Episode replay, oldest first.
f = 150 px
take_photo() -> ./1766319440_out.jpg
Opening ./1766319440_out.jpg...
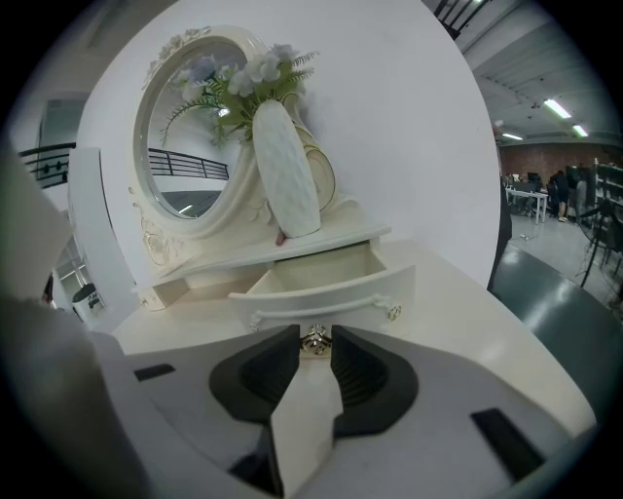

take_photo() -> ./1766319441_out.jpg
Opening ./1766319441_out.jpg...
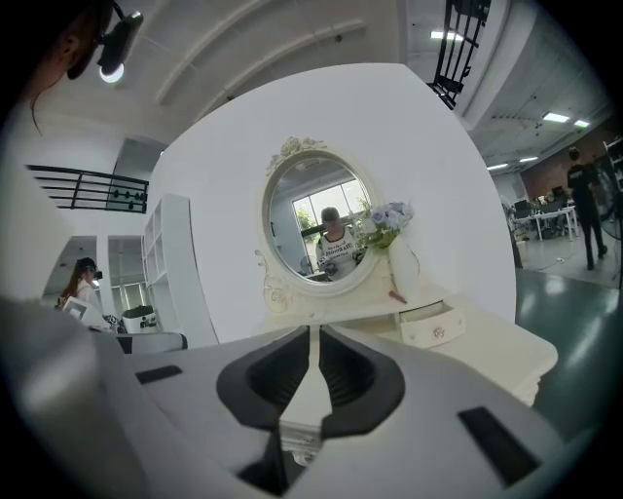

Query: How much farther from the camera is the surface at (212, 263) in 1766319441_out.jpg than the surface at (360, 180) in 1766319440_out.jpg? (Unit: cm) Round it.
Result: 60 cm
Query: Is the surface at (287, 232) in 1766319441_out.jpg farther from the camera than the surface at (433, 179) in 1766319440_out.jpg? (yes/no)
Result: yes
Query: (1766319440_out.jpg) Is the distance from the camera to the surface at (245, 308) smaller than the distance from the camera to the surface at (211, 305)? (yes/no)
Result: yes
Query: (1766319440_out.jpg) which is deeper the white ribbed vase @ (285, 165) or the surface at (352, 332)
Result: the white ribbed vase @ (285, 165)
